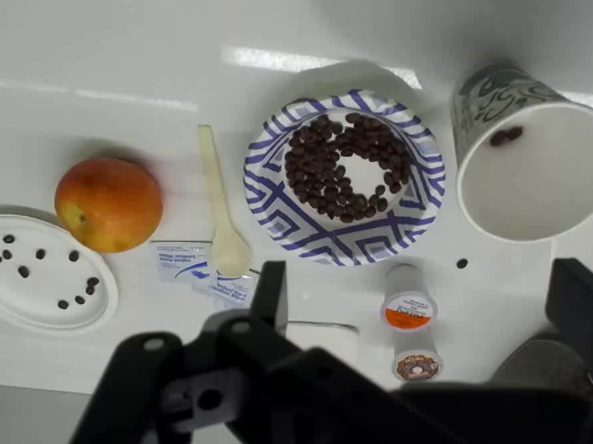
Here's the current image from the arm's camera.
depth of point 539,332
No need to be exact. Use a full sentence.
Seen from the camera, point 539,332 lies at a depth of 48 centimetres.
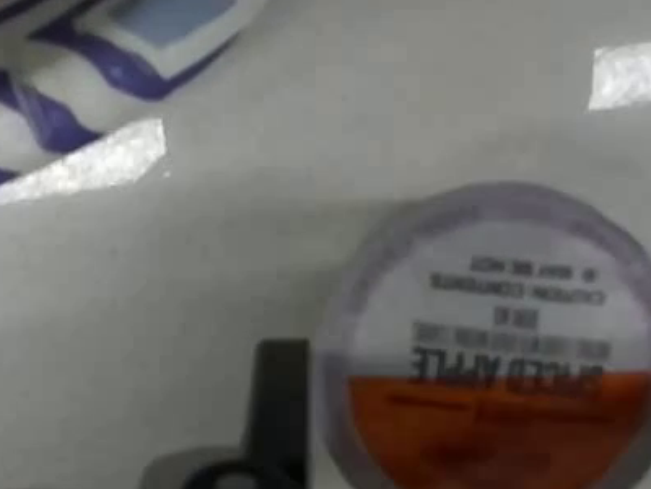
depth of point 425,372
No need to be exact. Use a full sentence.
Seen from the camera, point 425,372 lies at a depth of 16 centimetres.
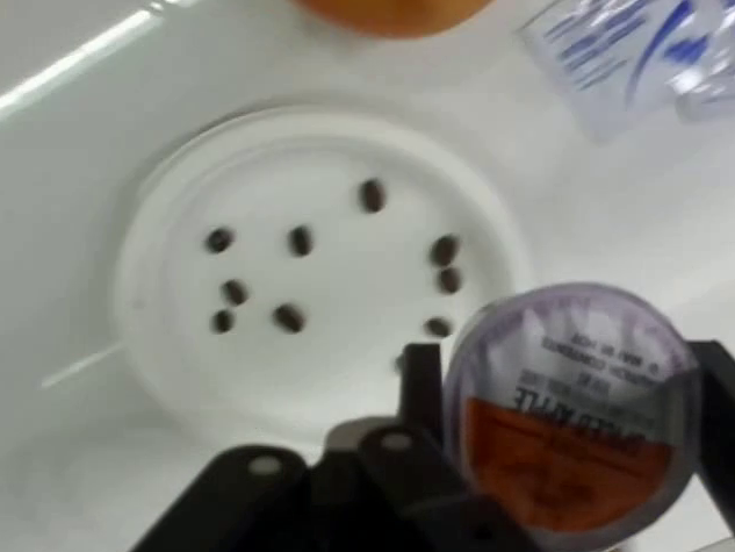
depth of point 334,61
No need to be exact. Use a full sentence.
Seen from the camera, point 334,61 lies at a depth of 28 centimetres.
